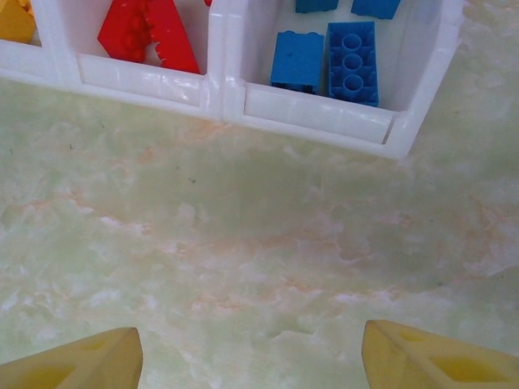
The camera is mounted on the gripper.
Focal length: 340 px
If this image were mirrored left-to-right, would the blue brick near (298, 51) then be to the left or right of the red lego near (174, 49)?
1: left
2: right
1
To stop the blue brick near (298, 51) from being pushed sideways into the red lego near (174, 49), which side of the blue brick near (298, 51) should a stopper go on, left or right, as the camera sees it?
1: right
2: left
2
